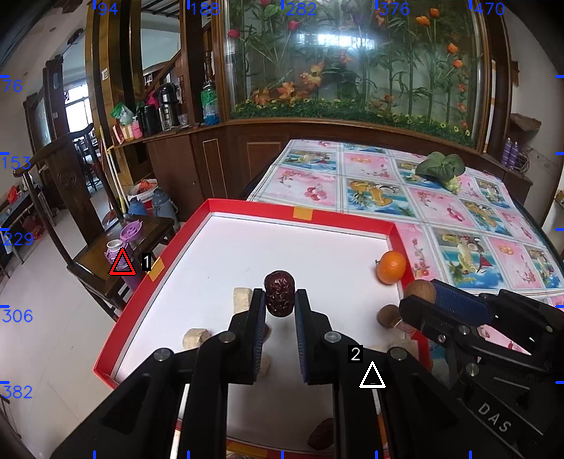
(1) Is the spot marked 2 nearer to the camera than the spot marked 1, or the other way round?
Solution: spot marked 2
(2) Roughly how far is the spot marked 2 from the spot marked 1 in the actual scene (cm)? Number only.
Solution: 50.6
